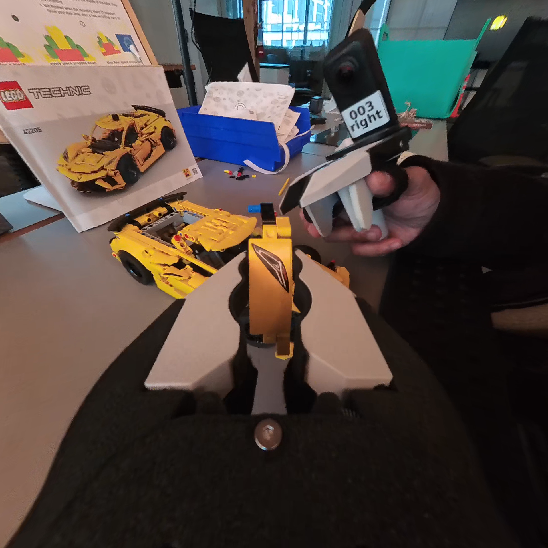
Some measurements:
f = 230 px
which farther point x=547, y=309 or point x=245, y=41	point x=245, y=41
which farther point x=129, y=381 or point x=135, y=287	point x=135, y=287
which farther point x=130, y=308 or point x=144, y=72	point x=144, y=72
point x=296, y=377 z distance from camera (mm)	194
